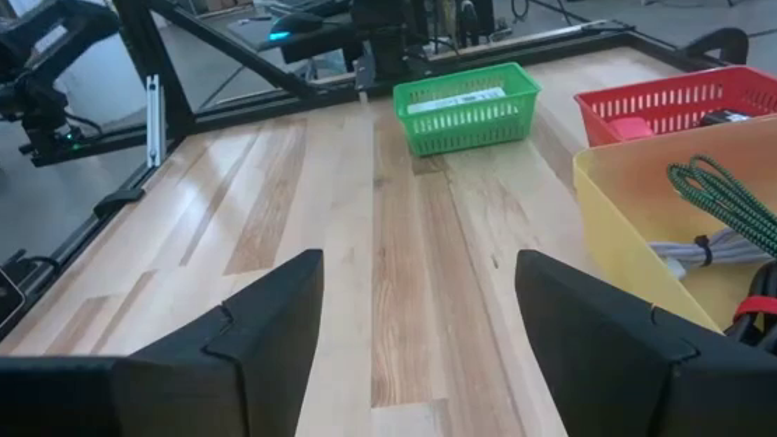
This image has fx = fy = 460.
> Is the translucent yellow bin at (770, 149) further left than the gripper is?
No
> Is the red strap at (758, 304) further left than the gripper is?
No
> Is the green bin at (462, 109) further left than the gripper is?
No
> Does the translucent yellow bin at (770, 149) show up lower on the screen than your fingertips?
No
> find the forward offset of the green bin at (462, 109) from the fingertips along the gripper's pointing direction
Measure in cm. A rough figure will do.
38 cm
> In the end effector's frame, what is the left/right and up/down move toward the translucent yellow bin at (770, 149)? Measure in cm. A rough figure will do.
Right: 26 cm; down: 3 cm
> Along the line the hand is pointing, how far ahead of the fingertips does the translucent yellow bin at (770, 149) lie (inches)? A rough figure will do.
8 in
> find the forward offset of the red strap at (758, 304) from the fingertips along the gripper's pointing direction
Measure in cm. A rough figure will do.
10 cm
